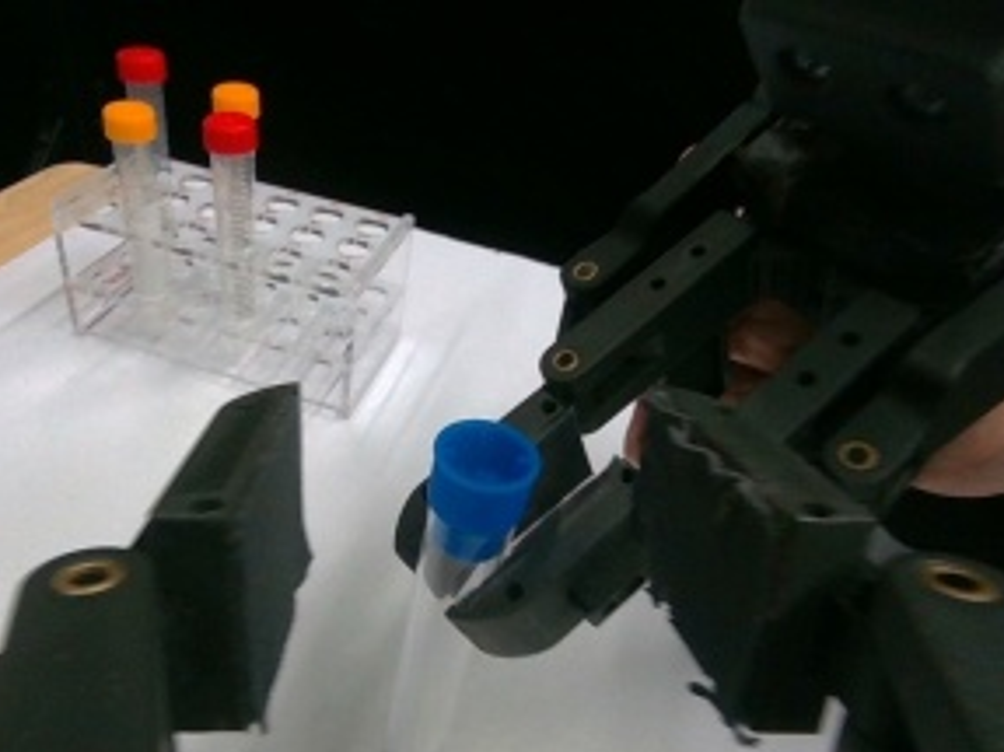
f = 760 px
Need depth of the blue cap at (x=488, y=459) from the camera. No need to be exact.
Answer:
5 inches.
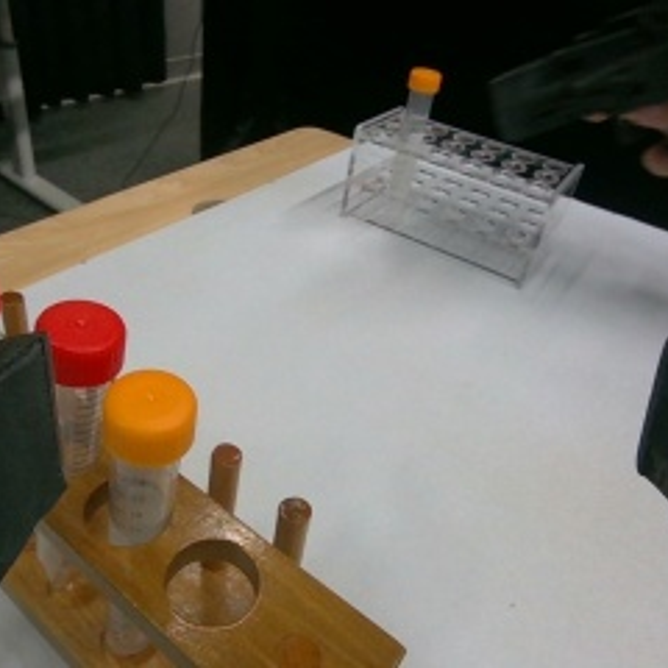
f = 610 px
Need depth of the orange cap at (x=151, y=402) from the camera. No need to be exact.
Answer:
5 inches.
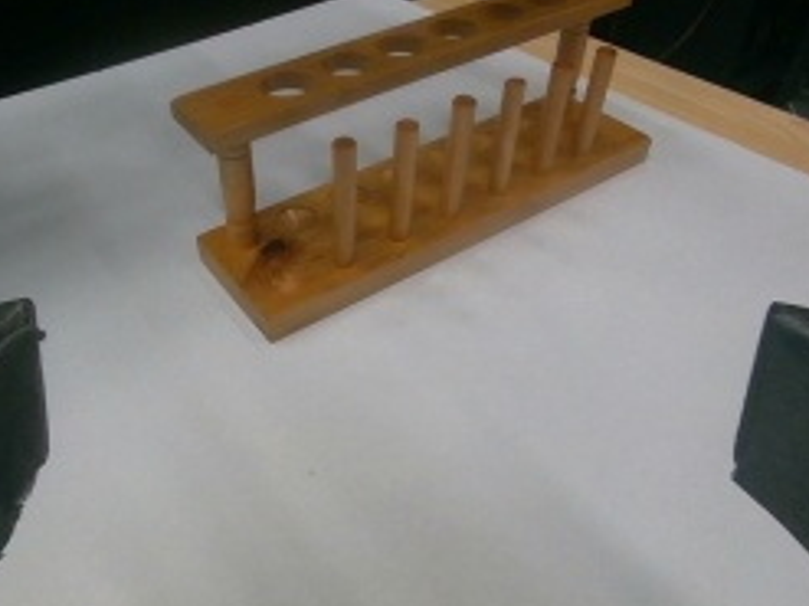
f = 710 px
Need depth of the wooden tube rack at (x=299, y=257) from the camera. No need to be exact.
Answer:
12 inches.
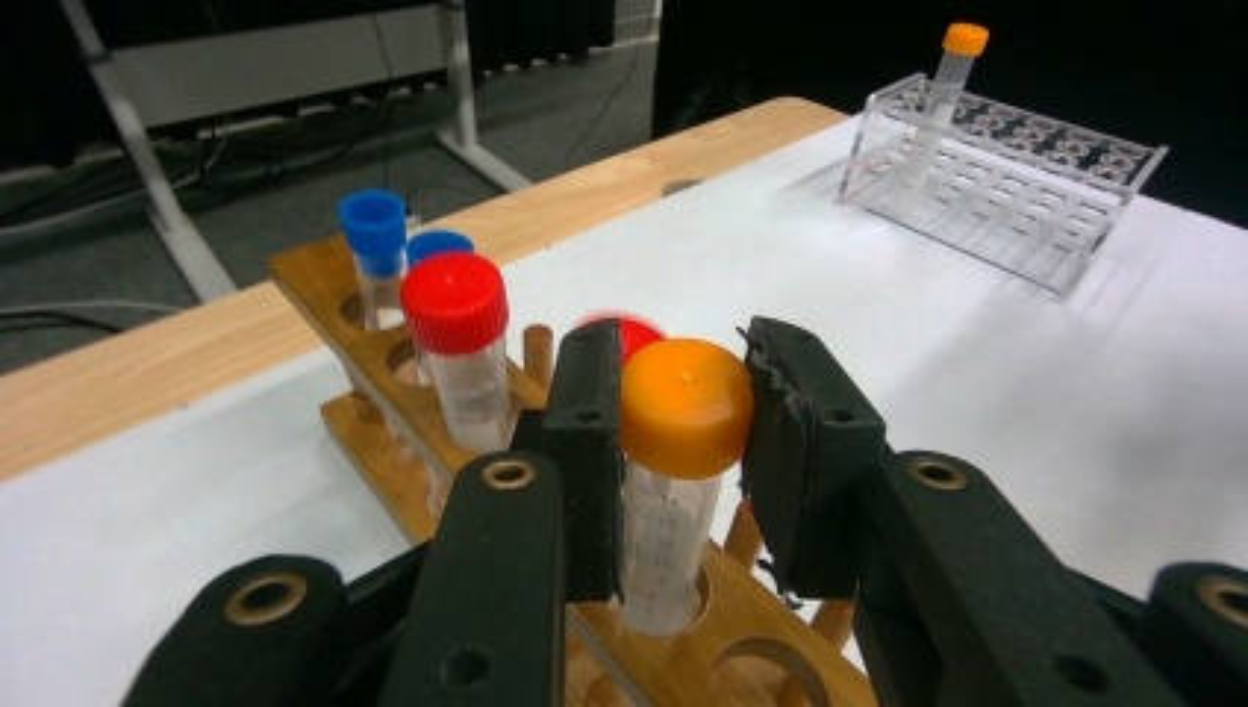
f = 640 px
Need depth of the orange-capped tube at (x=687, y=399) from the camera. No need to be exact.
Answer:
4 inches.
